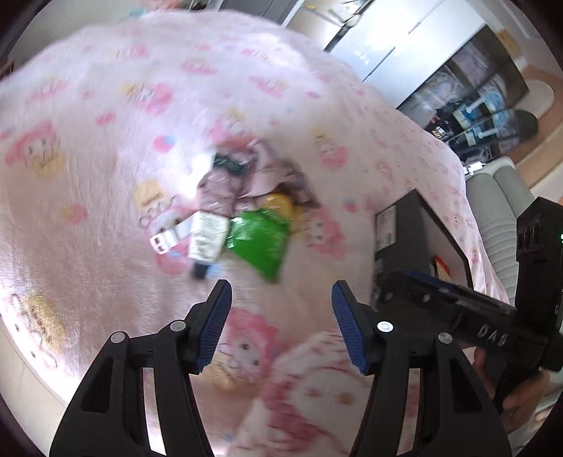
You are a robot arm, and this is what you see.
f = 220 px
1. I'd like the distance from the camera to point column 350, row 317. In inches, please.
That's 3.3 in.
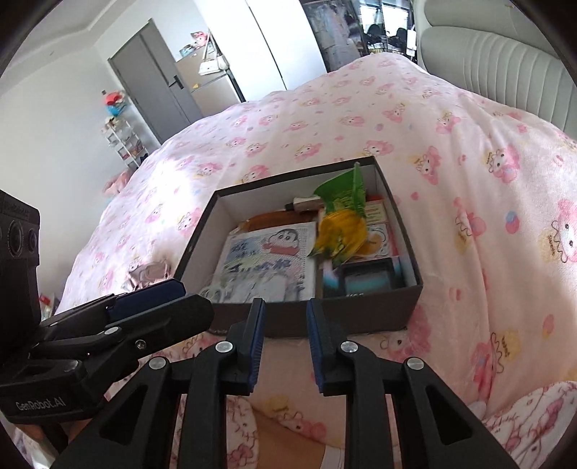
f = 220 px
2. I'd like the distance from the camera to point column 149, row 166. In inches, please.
That's 41.2 in.
